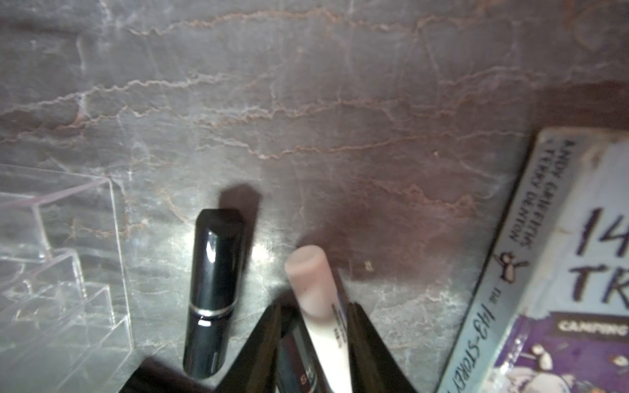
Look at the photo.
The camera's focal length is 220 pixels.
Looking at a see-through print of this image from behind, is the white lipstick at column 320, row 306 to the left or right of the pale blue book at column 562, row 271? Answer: right
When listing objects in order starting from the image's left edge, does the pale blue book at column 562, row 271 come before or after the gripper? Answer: after
